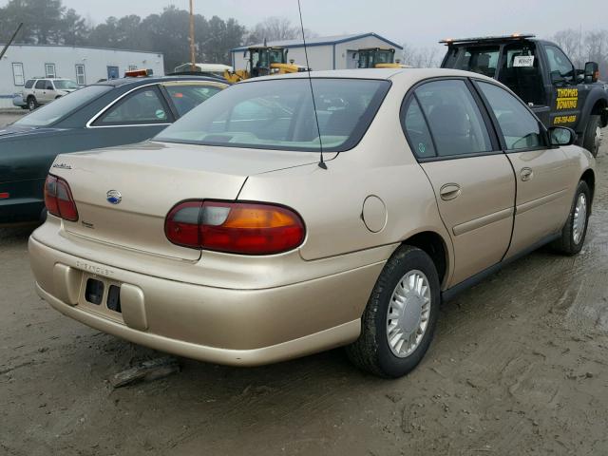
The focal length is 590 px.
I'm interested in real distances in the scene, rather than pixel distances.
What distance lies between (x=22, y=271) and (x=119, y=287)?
8.83 ft

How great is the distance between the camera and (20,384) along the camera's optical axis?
292cm

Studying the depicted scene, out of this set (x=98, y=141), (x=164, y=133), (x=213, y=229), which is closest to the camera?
(x=213, y=229)

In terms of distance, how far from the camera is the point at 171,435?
8.19ft

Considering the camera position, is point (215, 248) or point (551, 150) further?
point (551, 150)

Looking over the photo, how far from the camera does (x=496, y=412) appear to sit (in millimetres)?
2652

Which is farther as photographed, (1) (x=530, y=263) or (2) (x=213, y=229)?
(1) (x=530, y=263)

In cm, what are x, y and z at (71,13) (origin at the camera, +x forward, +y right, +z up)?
(7331, -2891, 2667)

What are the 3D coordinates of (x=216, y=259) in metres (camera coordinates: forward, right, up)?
(2.27, -0.34, -0.12)

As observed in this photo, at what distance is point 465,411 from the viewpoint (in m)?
2.66

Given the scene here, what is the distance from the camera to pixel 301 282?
89.8 inches

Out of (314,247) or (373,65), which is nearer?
(314,247)

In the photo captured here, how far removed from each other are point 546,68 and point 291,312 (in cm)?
747

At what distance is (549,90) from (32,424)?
25.8 ft

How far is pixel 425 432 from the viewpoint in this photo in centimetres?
251

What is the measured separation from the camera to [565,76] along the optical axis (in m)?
8.88

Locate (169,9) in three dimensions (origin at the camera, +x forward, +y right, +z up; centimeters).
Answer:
(6144, -1402, 2284)

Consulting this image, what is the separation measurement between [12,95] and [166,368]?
42304 mm

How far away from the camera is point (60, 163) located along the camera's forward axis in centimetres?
285

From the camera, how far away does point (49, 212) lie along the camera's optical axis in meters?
2.94

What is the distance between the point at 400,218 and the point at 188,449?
1343mm

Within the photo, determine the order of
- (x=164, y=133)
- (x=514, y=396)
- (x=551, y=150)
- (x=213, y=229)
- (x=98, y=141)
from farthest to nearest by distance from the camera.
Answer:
(x=98, y=141), (x=551, y=150), (x=164, y=133), (x=514, y=396), (x=213, y=229)

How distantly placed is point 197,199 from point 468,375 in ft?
5.47
